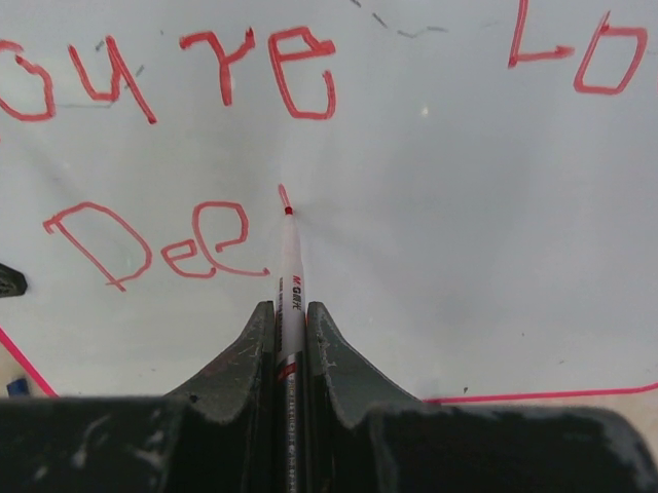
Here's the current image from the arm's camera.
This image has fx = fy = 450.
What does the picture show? A gripper holds a white and red marker against a white board, writing red letters.
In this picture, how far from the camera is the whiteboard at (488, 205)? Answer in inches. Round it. 8 in
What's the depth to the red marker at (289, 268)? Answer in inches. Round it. 6 in
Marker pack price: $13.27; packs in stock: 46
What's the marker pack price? $13.27
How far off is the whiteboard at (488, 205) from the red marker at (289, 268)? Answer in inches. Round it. 4 in
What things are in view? A dark gripper, a white and red marker, and a white board with red writing and a pinkish-red edge.
